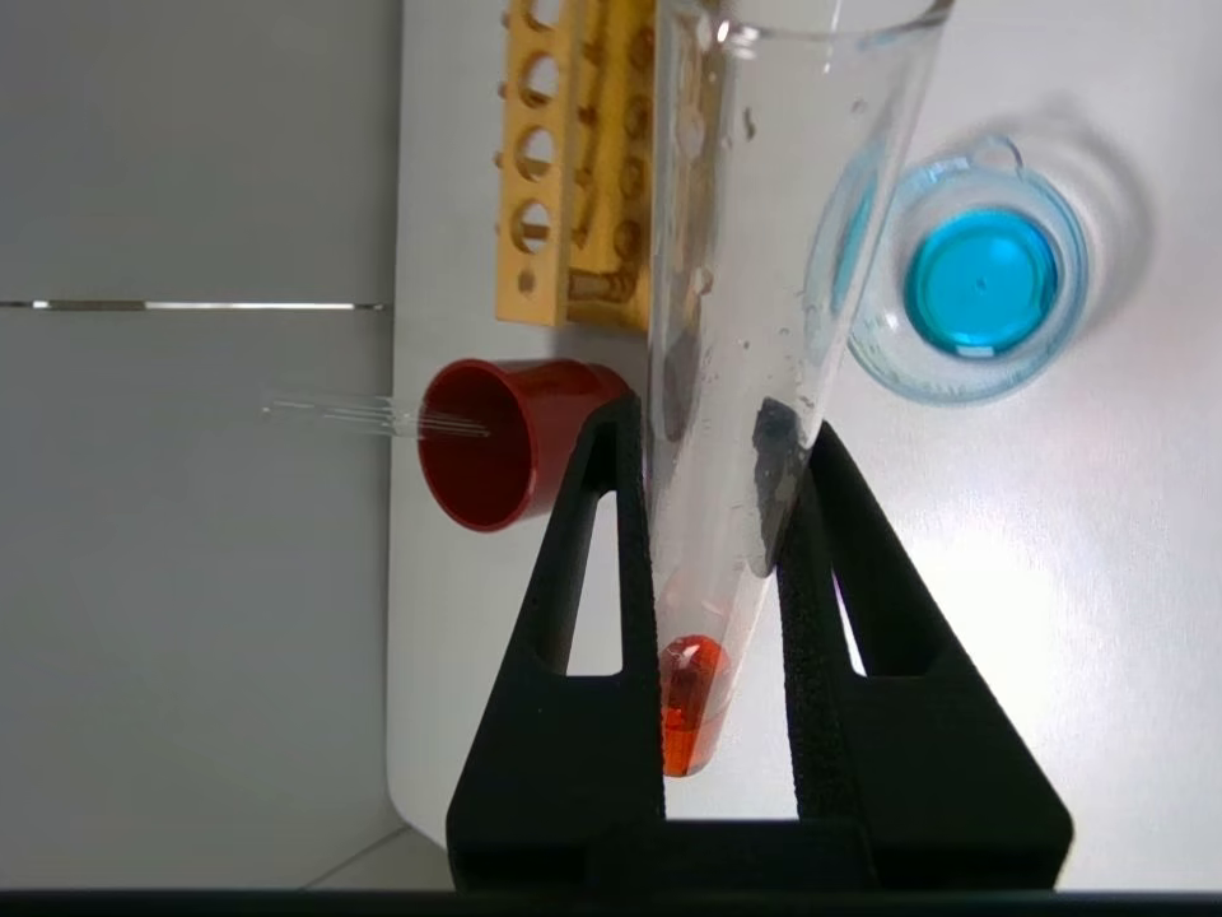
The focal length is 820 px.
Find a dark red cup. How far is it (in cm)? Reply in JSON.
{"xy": [530, 399], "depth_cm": 36.6}
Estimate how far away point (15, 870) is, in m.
0.441
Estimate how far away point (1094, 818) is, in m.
0.329
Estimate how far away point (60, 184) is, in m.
0.394
